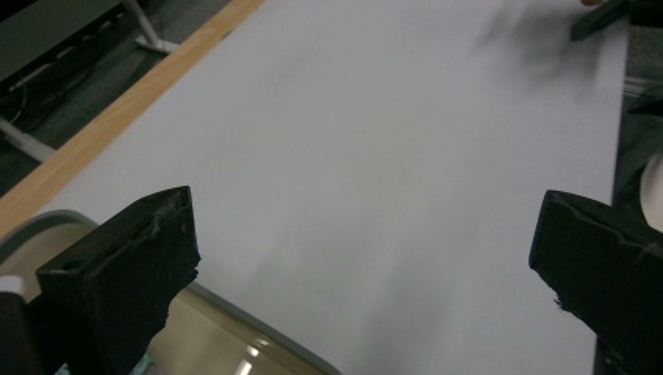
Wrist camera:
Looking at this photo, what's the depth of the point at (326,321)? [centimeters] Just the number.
25.1
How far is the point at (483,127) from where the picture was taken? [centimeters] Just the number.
33.8
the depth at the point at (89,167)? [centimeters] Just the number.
38.1
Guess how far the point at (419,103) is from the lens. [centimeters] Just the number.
36.8
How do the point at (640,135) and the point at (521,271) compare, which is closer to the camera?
point at (521,271)
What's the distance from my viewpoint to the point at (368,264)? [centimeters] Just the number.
27.2
